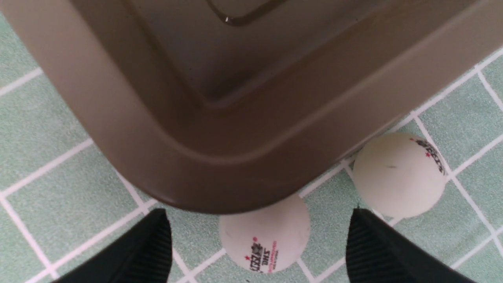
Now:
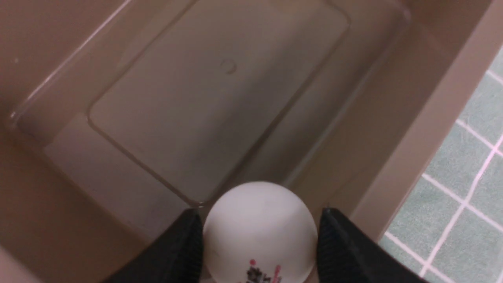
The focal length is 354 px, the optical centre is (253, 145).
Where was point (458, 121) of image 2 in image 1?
out of view
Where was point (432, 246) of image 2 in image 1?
[464, 158]
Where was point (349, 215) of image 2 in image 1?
on the gripper
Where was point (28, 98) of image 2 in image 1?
out of view
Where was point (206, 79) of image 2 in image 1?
out of view
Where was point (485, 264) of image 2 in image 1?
out of view
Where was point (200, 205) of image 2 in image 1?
[227, 19]
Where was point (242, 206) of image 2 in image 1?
moved
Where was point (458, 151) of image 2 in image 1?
out of view
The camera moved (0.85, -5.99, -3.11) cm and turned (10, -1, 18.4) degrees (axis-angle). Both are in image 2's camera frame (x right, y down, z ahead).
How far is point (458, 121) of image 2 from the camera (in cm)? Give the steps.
Same point in image 1: out of view, so can't triangulate
Depth ~ 24.8 cm
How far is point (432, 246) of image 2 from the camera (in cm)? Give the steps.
Same point in image 1: (464, 158)
Lens distortion: small
Corrected for the turn = (464, 158) rotated by (-10, 1, -18.4) degrees = (477, 150)
Parallax in y = 150 - 246 = -96 px
Pixels from centre = 150 - 145 = 5 px
Depth = (focal length * move down - pixels from centre * move ahead) / parallax = (354 * (-5.99) - 5 * (-3.11)) / (-96) = (-2120.46 - (-15.55)) / (-96) = -2104.91 / (-96) = 21.9 cm
